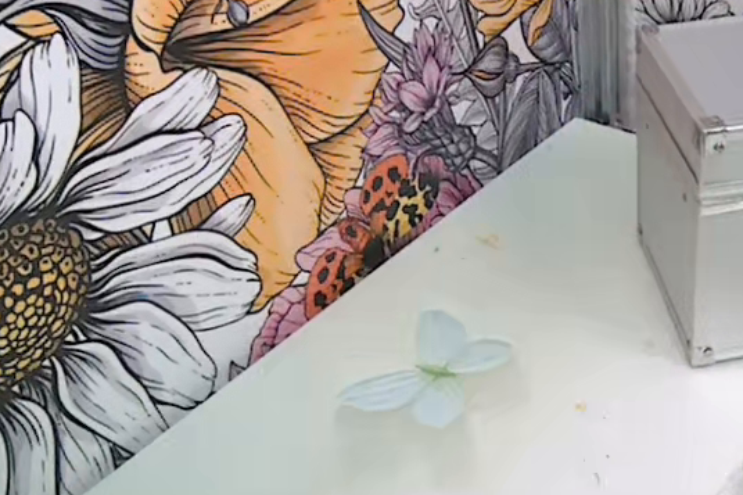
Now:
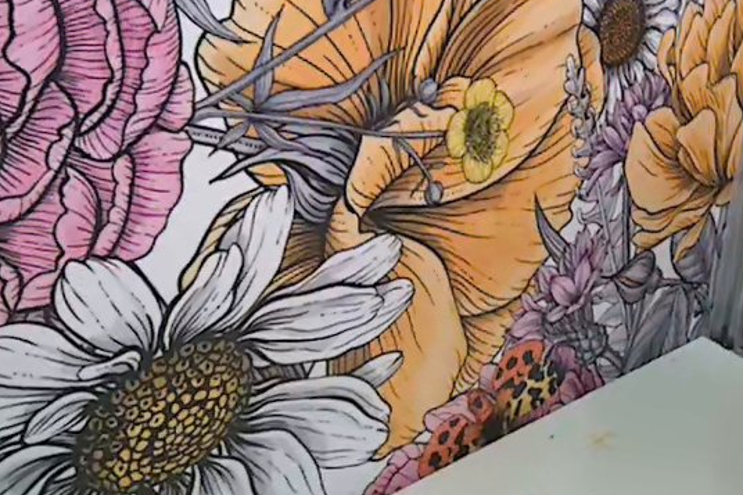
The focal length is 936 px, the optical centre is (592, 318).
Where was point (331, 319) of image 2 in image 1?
[160, 173]
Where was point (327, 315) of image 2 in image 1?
[153, 169]
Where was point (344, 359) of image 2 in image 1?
[187, 214]
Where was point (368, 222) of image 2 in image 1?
[170, 59]
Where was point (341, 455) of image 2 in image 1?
[215, 314]
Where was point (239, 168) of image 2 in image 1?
out of view
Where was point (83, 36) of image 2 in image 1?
out of view
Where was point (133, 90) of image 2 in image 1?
out of view
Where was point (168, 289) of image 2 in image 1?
out of view
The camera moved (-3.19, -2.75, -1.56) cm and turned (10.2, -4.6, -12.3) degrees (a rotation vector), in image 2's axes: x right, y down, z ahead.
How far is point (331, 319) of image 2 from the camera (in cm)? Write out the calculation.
In image 1: (160, 173)
Lens distortion: small, but non-square pixels can throw off triangulation
Depth by eye ≈ 59.0 cm
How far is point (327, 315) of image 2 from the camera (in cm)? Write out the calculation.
In image 1: (153, 169)
Lens distortion: small, but non-square pixels can throw off triangulation
Depth by eye ≈ 58.6 cm
